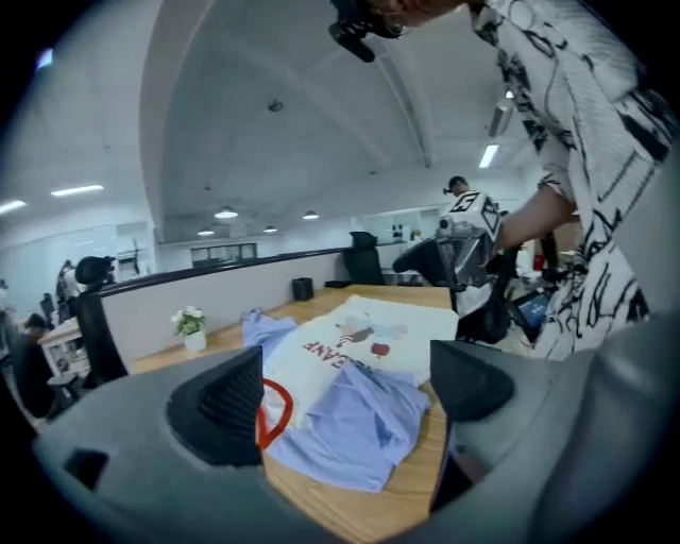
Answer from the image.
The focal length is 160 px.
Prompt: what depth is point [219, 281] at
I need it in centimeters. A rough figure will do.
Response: 57 cm

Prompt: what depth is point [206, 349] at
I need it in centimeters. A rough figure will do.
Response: 41 cm

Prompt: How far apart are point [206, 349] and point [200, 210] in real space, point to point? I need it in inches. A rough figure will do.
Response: 238 in

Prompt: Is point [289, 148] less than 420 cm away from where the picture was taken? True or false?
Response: true

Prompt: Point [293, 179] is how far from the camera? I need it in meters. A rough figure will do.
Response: 4.26 m

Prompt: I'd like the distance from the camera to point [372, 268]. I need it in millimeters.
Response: 1437 mm

